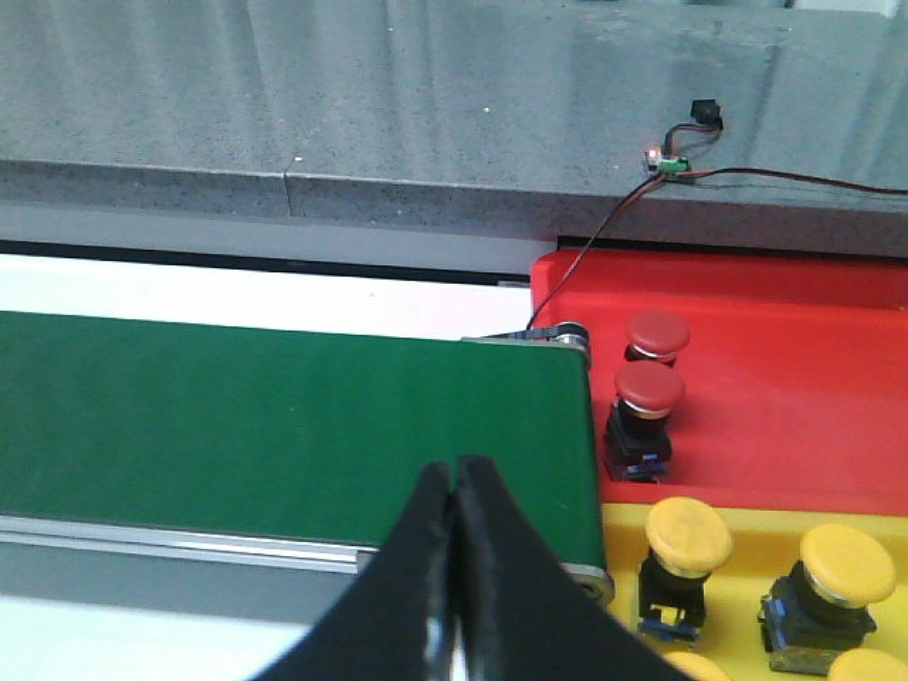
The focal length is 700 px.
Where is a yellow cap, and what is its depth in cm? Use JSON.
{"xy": [849, 566], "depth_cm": 29.9}
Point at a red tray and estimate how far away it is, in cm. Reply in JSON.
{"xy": [789, 419], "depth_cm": 47.4}
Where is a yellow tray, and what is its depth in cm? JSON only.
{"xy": [768, 535], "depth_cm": 37.0}
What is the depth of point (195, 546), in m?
0.321
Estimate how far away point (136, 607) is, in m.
0.364
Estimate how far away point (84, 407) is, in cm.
38.0
